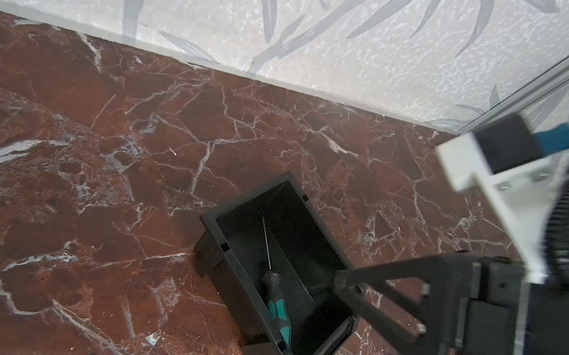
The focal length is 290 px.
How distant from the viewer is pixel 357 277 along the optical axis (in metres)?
0.208

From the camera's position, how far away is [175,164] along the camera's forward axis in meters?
0.344

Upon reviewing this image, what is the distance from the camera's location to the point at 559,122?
2.354 ft

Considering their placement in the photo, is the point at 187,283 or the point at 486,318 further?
the point at 187,283

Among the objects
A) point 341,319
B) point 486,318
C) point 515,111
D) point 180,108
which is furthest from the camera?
point 515,111

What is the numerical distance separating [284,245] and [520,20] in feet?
1.874

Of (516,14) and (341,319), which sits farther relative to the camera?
(516,14)

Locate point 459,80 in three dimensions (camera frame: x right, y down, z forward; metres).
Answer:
(0.353, -0.182, 0.688)

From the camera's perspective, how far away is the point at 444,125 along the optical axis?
0.802m

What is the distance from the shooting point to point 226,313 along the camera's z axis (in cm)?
29.1

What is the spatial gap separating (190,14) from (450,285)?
0.442 meters

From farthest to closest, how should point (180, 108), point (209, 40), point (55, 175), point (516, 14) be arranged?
1. point (516, 14)
2. point (209, 40)
3. point (180, 108)
4. point (55, 175)

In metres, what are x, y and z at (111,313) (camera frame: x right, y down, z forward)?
(-0.158, 0.116, 0.235)

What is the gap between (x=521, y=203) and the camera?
18.7cm

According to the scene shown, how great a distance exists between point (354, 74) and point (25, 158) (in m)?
0.541

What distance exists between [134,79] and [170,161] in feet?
0.403

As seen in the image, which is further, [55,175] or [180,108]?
[180,108]

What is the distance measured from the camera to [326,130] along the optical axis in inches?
20.94

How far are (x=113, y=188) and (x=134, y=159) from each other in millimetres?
44

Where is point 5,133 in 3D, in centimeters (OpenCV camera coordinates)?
(-28.1, -4.2, 25.9)

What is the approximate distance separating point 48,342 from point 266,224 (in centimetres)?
24.7

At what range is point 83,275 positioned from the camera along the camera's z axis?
23.7 centimetres

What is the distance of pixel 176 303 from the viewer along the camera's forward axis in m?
0.269
